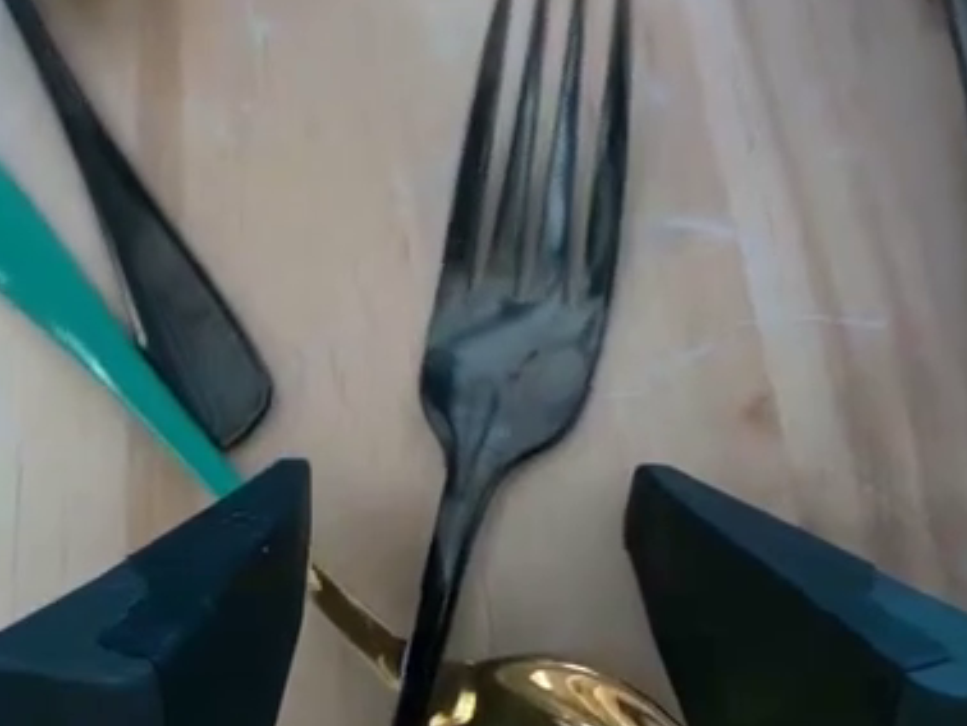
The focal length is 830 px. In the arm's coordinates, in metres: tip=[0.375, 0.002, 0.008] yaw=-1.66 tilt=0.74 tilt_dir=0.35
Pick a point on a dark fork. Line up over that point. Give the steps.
Dark fork: pixel (520, 331)
Spot straight below the gripper: (494, 514)
Gap right in the picture ≈ 0.005 m
Gap up in the picture ≈ 0.026 m
Picture right, in the arm's axes = (cos(yaw), sin(yaw)) = (cos(-1.66), sin(-1.66)) = (-0.089, -0.996)
Picture up, in the arm's axes = (-sin(yaw), cos(yaw)) = (0.996, -0.089)
Move = gap right * picture right + gap up * picture up = 0.005 * (-0.089, -0.996) + 0.026 * (0.996, -0.089) = (0.025, -0.007) m
Goal = tip + move = (0.375, 0.002) + (0.025, -0.007) = (0.400, -0.005) m
Length of the move = sqrt(0.025^2 + (-0.007)^2) = 0.026 m
Lined up already (within 0.02 m)? 0.026 >= 0.02, so no
